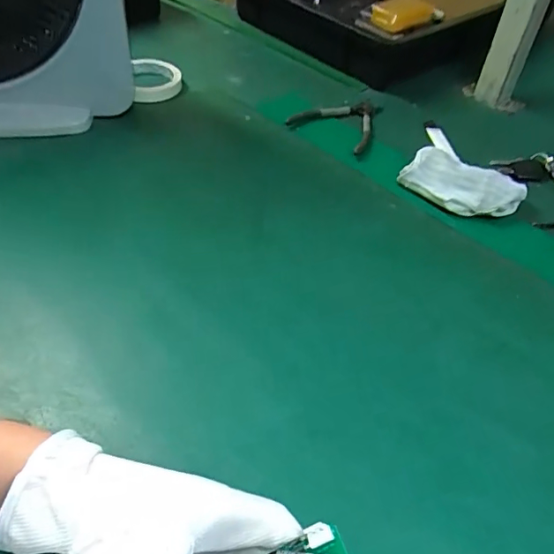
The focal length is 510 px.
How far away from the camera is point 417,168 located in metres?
0.574

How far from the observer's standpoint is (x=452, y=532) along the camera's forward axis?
0.320m

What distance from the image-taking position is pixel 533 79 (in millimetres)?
866

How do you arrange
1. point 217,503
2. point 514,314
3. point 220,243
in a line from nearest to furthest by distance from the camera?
point 217,503
point 514,314
point 220,243

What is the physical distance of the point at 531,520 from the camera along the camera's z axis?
0.332 m

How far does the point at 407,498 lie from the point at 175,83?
0.597m

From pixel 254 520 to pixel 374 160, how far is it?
0.457m

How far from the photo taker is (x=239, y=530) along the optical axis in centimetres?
25.4

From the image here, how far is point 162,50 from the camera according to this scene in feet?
2.790

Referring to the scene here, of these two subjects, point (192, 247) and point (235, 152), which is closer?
point (192, 247)

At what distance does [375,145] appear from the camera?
63.6 centimetres

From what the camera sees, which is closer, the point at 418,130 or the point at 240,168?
the point at 240,168

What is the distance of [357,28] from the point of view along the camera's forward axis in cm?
72.7

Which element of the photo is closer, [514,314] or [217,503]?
[217,503]

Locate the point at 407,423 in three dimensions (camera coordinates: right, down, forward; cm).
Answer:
(9.5, 10.7, 37.1)

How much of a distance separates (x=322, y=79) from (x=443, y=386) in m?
0.506

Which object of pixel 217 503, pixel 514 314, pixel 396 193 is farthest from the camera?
pixel 396 193

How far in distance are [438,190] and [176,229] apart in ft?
0.947

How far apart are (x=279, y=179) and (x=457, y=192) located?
0.641 ft

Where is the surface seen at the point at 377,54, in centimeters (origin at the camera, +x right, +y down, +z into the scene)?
(14.1, -31.3, 71.7)

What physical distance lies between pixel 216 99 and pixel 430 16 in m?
0.474

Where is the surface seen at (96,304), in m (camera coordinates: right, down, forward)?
(-0.172, 0.026, 0.486)

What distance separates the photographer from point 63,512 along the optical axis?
0.788 ft
